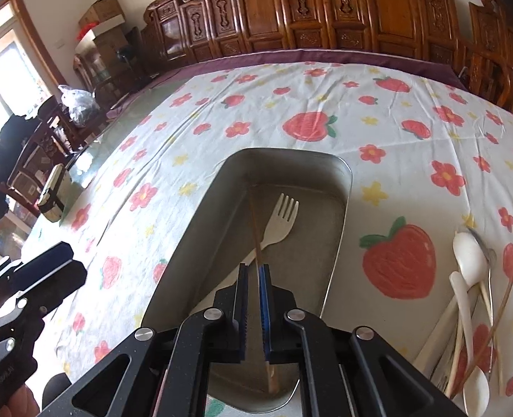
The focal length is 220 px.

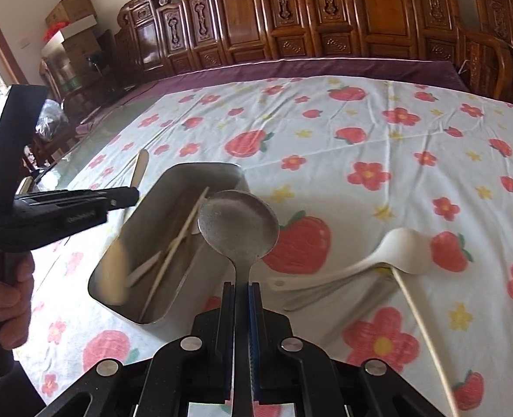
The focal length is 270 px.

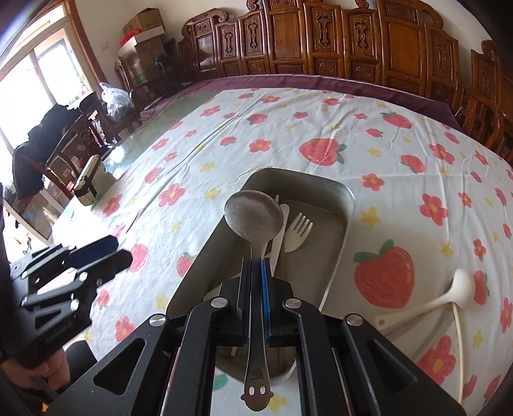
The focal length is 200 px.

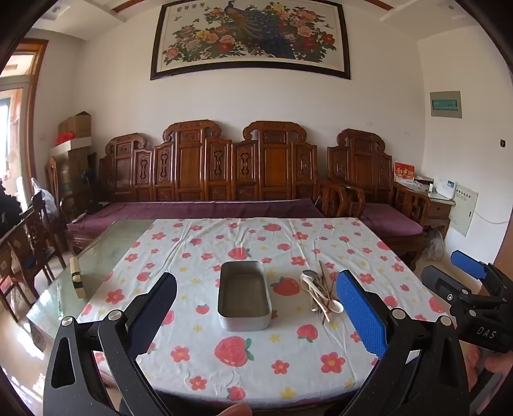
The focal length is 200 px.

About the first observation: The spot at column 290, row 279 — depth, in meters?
0.185

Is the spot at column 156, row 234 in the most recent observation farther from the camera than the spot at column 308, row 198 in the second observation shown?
yes

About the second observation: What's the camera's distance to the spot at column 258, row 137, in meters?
0.451

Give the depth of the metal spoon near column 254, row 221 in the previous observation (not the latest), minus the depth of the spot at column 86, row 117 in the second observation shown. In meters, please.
-1.283

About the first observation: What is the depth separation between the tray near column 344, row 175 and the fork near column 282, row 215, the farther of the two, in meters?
0.029

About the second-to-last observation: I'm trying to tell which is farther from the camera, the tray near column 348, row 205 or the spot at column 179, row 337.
tray near column 348, row 205

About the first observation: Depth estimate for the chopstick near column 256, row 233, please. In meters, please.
0.220

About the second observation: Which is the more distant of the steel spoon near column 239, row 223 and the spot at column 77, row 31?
spot at column 77, row 31

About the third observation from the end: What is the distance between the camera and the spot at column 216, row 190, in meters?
0.361

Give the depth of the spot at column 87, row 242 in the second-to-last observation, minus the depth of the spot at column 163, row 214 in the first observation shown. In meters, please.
0.047

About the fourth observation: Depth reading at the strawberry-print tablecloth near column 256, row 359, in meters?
0.332

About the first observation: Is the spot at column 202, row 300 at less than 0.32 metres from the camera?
yes

